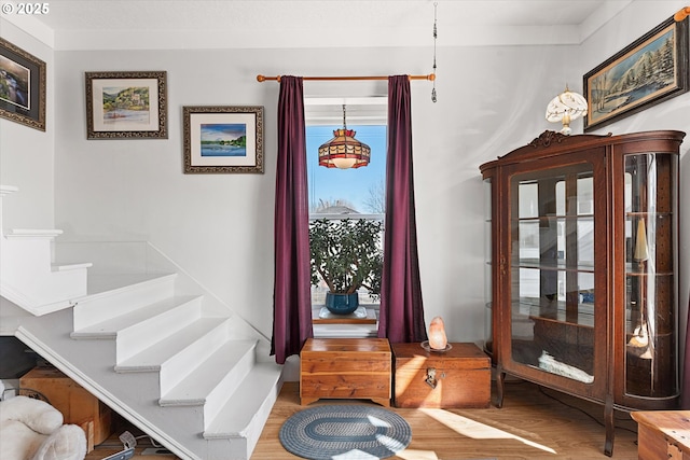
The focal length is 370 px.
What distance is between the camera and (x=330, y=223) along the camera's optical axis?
3010 mm

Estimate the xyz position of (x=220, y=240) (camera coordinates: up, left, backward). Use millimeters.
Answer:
(-83, 956, -2826)

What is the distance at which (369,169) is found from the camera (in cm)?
314

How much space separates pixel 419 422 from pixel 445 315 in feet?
2.80

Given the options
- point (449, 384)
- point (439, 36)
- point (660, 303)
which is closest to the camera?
point (660, 303)

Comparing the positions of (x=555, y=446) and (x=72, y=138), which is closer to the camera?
(x=555, y=446)

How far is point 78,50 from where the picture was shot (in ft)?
9.20

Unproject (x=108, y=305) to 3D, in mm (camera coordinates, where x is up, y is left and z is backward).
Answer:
(-422, 1323, -2059)

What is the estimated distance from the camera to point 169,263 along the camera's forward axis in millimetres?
2840

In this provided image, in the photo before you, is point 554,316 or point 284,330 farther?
point 284,330

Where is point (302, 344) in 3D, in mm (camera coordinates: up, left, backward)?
(-818, 305, -2635)

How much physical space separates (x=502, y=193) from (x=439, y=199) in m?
0.57

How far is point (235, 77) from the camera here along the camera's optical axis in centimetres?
280

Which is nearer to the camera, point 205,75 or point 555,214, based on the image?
point 555,214

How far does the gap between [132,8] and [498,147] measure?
277cm

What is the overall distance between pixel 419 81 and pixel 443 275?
1478 millimetres

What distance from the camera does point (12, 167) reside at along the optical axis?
2.48m

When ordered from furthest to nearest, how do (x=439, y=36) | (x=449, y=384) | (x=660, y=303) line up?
(x=439, y=36) → (x=449, y=384) → (x=660, y=303)

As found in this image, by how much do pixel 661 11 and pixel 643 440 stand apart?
2180 millimetres

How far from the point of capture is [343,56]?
2.78 meters

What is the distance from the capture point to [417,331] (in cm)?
265

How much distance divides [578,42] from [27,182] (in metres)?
4.11

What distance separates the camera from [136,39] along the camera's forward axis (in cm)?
279
